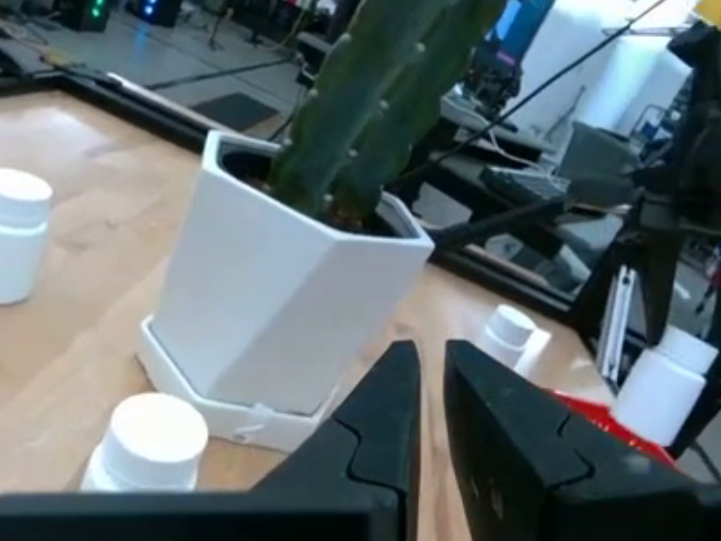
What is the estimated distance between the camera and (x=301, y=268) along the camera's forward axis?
279mm

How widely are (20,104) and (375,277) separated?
0.515 meters

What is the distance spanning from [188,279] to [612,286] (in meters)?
0.609

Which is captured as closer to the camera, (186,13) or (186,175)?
(186,175)

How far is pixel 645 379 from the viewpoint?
1.249 ft

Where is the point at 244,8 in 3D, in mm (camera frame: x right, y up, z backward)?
(-893, 2027, -4509)

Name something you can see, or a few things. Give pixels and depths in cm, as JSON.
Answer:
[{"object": "green cactus", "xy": [412, 48], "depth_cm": 28.1}]

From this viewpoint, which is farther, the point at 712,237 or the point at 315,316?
the point at 712,237

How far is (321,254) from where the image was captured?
274 millimetres

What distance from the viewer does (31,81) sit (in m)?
0.656

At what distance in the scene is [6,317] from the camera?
1.118 ft

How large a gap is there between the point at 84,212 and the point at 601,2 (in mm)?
3579

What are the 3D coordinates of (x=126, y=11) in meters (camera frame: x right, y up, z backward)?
(-1.835, 2.029, -4.584)

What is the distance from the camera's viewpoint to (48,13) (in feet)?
12.000

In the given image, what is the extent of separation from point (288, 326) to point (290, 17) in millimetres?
4650

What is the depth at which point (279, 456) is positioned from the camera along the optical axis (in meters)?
0.339

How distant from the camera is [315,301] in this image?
29.2cm

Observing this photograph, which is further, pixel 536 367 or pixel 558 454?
pixel 536 367
